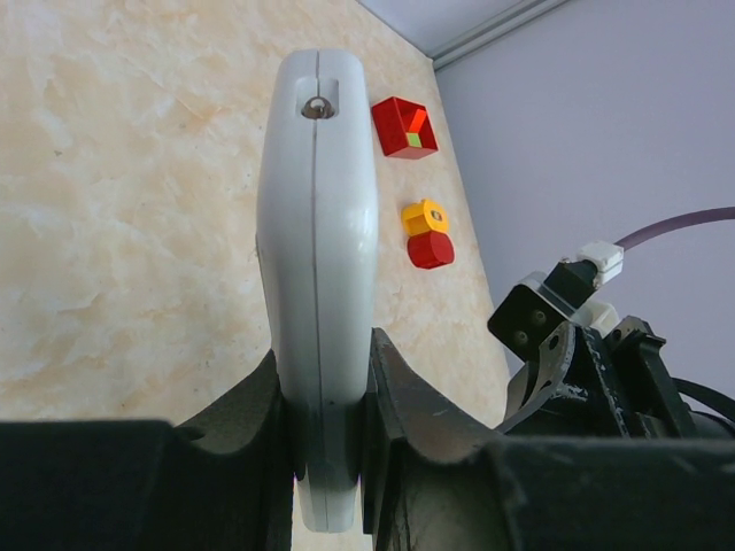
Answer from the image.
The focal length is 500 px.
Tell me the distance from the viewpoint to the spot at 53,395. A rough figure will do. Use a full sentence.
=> Looking through the camera, the spot at 53,395 is about 239 mm away.
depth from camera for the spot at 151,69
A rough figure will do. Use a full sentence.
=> In camera coordinates, the spot at 151,69 has a depth of 343 mm.
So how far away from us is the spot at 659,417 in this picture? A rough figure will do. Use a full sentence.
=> Seen from the camera, the spot at 659,417 lies at a depth of 196 mm.
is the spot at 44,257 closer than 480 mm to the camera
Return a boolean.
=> true
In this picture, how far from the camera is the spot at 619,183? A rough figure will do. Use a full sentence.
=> Looking through the camera, the spot at 619,183 is about 758 mm away.
